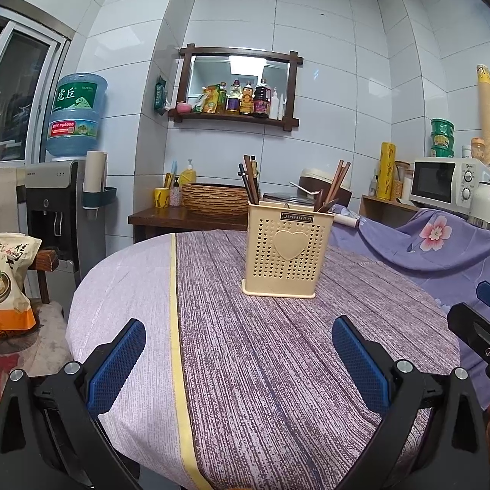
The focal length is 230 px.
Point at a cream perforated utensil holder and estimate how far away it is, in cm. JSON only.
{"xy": [286, 248], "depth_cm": 37.2}
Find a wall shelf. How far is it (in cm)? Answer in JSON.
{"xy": [236, 117], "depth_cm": 115.7}
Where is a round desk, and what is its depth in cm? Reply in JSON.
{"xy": [277, 377], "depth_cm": 22.4}
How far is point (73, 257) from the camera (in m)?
0.80
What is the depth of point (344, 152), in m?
1.28
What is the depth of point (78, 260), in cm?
82.6
